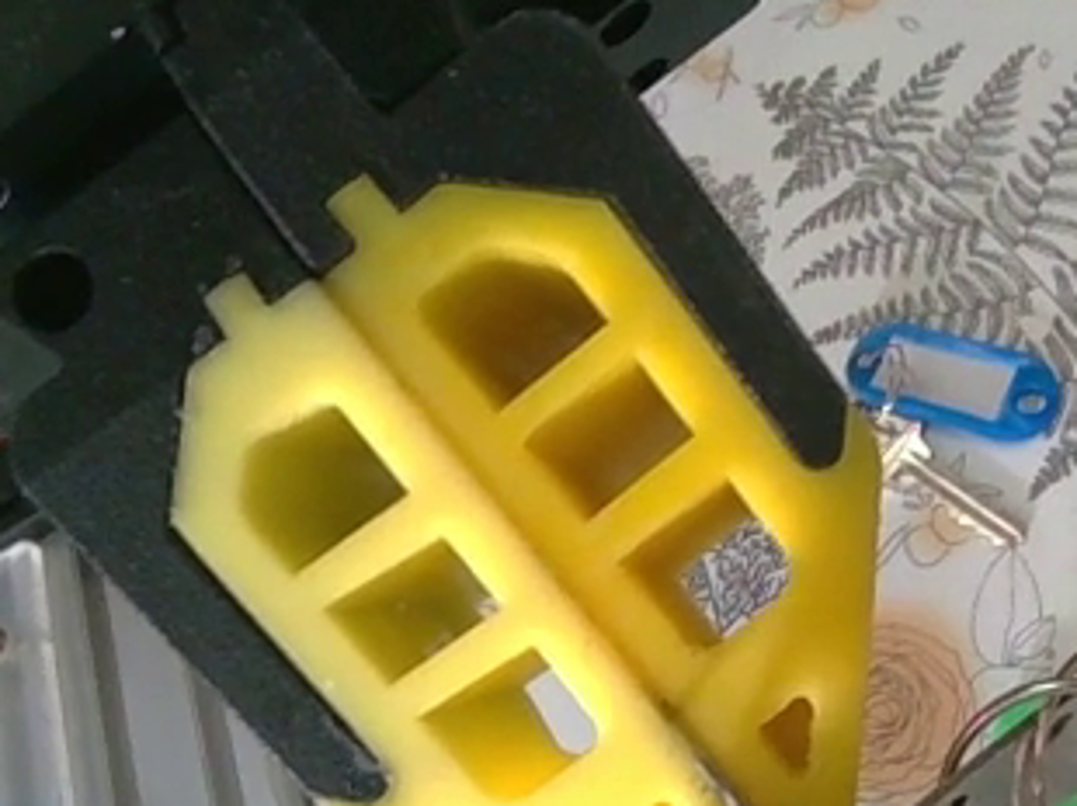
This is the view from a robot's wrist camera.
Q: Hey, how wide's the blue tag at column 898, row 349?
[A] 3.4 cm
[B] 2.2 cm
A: [B] 2.2 cm
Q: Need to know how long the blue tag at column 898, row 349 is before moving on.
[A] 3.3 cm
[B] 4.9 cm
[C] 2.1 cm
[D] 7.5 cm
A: [B] 4.9 cm
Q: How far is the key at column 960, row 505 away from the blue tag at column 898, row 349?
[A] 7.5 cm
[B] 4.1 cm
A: [B] 4.1 cm
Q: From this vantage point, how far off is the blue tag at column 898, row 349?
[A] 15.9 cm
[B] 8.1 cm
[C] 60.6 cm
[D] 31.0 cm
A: [D] 31.0 cm
